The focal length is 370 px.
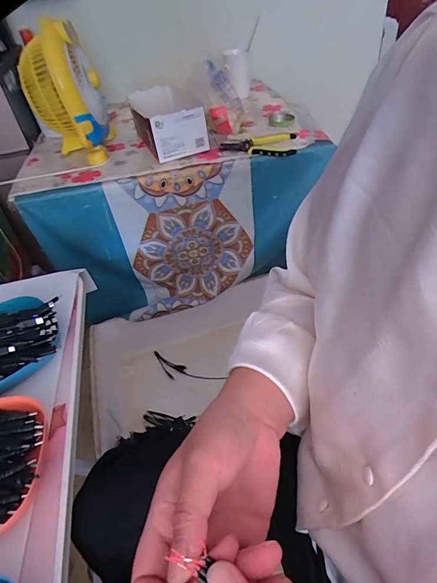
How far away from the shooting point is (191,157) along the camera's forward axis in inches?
32.89

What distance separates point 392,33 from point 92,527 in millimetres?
1602

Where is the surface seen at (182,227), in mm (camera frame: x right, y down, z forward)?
(-86, -155, 888)

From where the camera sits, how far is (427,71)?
0.210 meters

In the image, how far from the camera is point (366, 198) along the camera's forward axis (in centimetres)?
24.3

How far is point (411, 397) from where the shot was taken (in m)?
0.208

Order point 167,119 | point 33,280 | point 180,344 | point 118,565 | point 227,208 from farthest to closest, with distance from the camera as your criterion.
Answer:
point 180,344, point 227,208, point 167,119, point 33,280, point 118,565

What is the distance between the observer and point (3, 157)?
35.71 inches

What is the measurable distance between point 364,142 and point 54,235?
0.735m

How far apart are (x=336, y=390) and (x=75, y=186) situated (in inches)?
28.09

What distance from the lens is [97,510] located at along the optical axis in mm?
398

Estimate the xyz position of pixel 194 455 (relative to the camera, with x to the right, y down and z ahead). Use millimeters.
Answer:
(-15, 100, 225)

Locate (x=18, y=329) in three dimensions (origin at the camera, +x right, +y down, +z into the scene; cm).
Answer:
(-24.2, 4.6, 44.5)

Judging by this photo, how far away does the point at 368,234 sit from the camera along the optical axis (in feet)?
0.797

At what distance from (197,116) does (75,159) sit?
0.309 m

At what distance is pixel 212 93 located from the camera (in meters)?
0.939

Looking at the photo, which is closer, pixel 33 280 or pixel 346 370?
pixel 346 370

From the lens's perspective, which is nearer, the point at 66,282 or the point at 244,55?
the point at 66,282

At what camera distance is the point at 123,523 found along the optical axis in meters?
0.406

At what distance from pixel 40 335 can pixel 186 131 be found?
1.838 ft

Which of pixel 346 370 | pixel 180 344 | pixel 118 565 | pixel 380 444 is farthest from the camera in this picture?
pixel 180 344

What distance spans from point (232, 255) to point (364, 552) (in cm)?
75.9

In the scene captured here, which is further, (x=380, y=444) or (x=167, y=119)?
(x=167, y=119)
